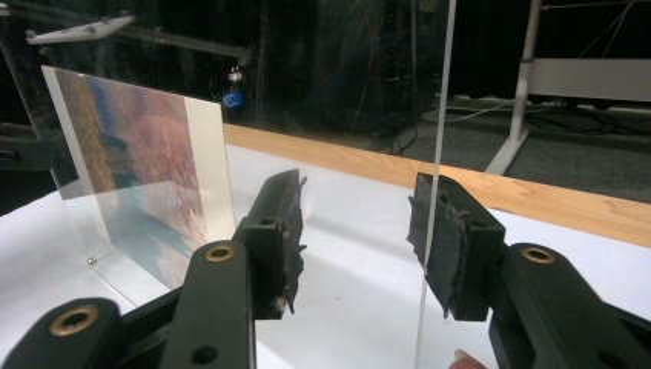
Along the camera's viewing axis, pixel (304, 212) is one hundred one millimetres out.
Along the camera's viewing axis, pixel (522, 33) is one thousand seven hundred ten millimetres out.
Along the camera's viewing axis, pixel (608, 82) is one thousand two hundred ninety-eight millimetres out.
